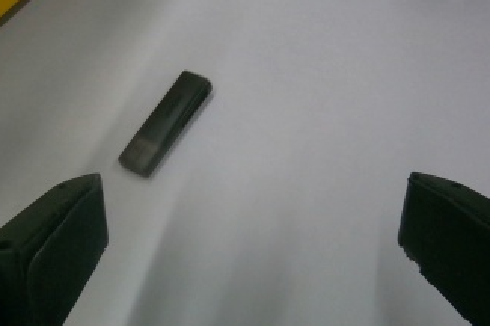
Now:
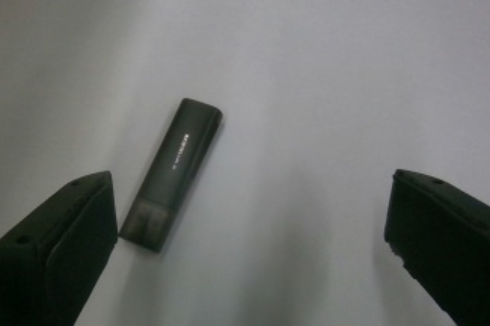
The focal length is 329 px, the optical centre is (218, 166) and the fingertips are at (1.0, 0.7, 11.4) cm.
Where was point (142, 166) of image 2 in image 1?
[143, 117]
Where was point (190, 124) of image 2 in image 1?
[185, 88]
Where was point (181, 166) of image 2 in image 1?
[174, 117]
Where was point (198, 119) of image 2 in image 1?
[192, 86]
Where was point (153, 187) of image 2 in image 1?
[149, 129]
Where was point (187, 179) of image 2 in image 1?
[177, 127]
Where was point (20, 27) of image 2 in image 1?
[65, 15]
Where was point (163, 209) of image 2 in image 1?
[156, 144]
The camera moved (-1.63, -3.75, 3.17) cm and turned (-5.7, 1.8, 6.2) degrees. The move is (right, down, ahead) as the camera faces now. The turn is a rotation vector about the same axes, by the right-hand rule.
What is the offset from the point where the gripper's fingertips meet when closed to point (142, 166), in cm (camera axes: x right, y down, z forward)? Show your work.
In image 1: (143, 117)
Lens distortion: small
Without the rotation = (143, 117) rotated by (5.7, -1.8, -6.2) degrees = (124, 92)
Disparity in y = 92 - 166 = -74 px
Pixels from centre = 92 - 166 = -74 px
Depth = (focal length * move down - pixels from centre * move ahead) / disparity = (329 * (-3.75) - (-74) * 3.17) / (-74) = (-1233.75 - (-234.58)) / (-74) = -999.17 / (-74) = 13.5 cm
Right of the camera = (x - centre x) * depth / focal length = (142 - 218) * 13.5 / 329 = -3.1 cm
Down from the camera = (y - centre y) * depth / focal length = (166 - 166) * 13.5 / 329 = 0.0 cm
Offset = (right, down, depth) - fingertips = (-3.1, 0.0, 13.5) - (1.0, 0.7, 11.4) = (-4.1, -0.7, 2.1) cm
Would closing now pinch that exact spot? no
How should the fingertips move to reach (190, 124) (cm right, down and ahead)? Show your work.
In image 1: (185, 88)
Lens distortion: small
Without the rotation = (185, 88) rotated by (5.7, -1.8, -6.2) degrees = (163, 57)
Disparity in y = 57 - 124 = -67 px
Pixels from centre = 57 - 166 = -109 px
Depth = (focal length * move down - pixels from centre * move ahead) / disparity = (329 * (-3.75) - (-109) * 3.17) / (-67) = (-1233.75 - (-345.53)) / (-67) = -888.22 / (-67) = 13.3 cm
Right of the camera = (x - centre x) * depth / focal length = (190 - 218) * 13.3 / 329 = -1.1 cm
Down from the camera = (y - centre y) * depth / focal length = (124 - 166) * 13.3 / 329 = -1.7 cm
Offset = (right, down, depth) - fingertips = (-1.1, -1.7, 13.3) - (1.0, 0.7, 11.4) = (-2.1, -2.4, 1.9) cm
Would closing now pinch that exact spot? no
